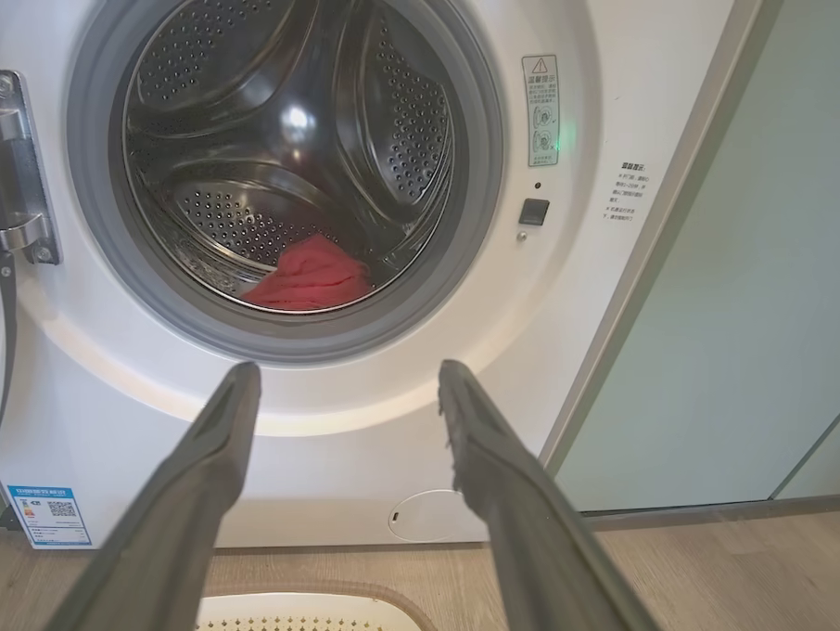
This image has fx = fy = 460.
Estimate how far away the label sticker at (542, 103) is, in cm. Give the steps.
Real span ≈ 8.0 cm
Edges: (539, 56), (546, 165)
Span in the image = √((546 − 539)² + (165 − 56)²) = 109 px
Depth = focal length × real span / span in the image = 460 × 8.0 / 109 = 33.8 cm
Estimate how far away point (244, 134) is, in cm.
64.0
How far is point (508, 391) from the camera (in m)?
0.47
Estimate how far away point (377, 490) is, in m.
0.54
